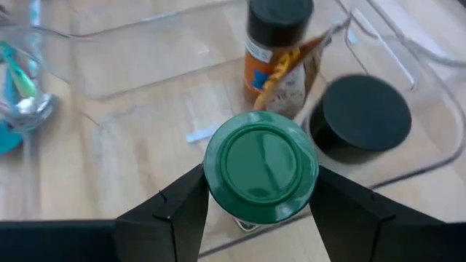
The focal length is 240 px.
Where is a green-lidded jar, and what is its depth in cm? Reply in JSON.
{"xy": [261, 163], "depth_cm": 7.9}
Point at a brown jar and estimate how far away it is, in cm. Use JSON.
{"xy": [279, 17], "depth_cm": 15.3}
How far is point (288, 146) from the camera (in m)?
0.081
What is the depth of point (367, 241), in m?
0.063
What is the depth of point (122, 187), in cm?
21.1
